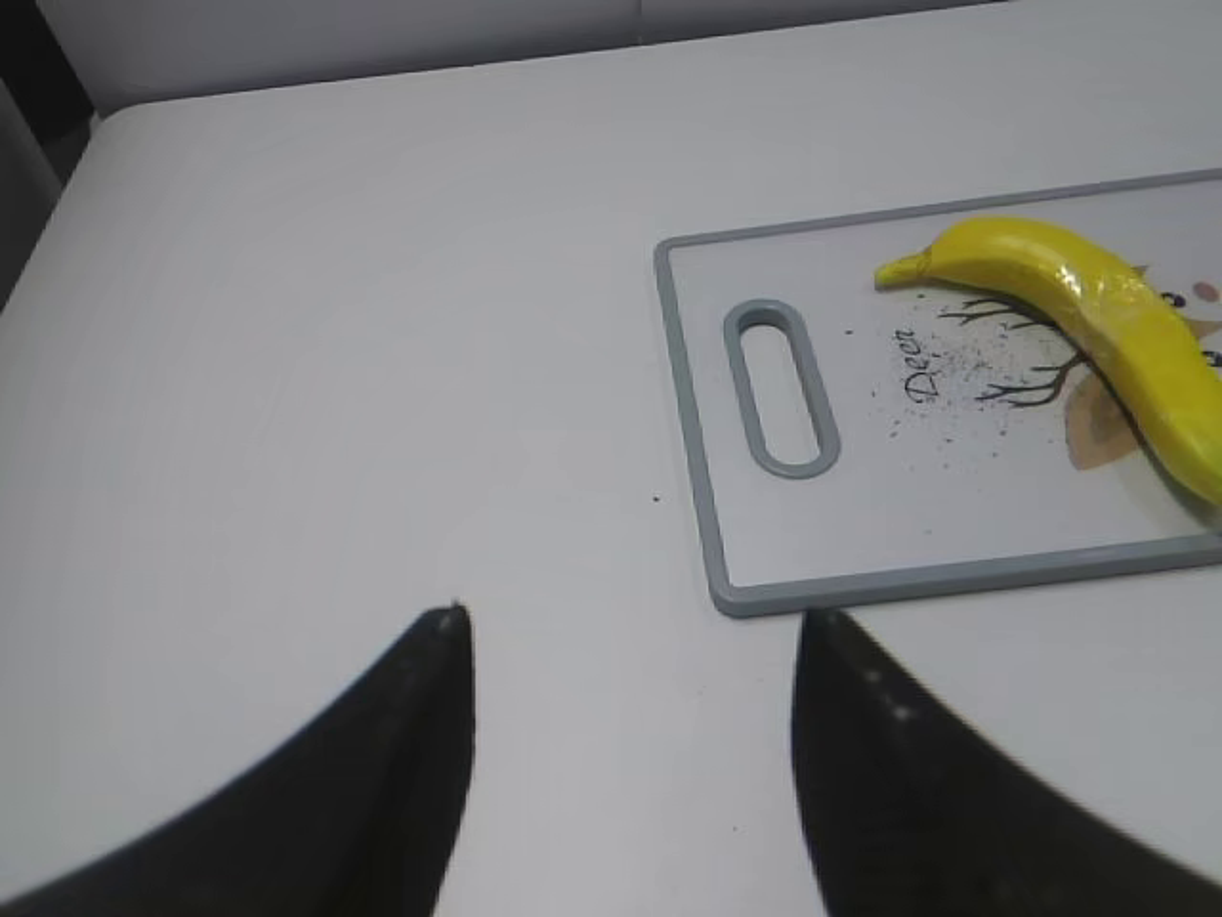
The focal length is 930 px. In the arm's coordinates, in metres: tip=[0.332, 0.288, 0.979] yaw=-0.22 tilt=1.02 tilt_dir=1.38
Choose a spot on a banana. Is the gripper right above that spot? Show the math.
Banana: pixel (1037, 262)
Spot straight below the gripper: below the picture
Error right in the picture: about 0.183 m
Error up in the picture: about 0.282 m
Picture right, in the arm's axes = (cos(yaw), sin(yaw)) = (cos(-0.22), sin(-0.22)) = (0.976, -0.218)
Picture up, in the arm's axes = (-sin(yaw), cos(yaw)) = (0.218, 0.976)
Move = error right * picture right + error up * picture up = 0.183 * (0.976, -0.218) + 0.282 * (0.218, 0.976) = (0.240, 0.235) m
Target = tip + move = (0.332, 0.288) + (0.240, 0.235) = (0.572, 0.523) m
Distance to move = sqrt(0.240^2 + 0.235^2) = 0.336 m
Lined up (within 0.02 m)? 0.336 >= 0.02, so no
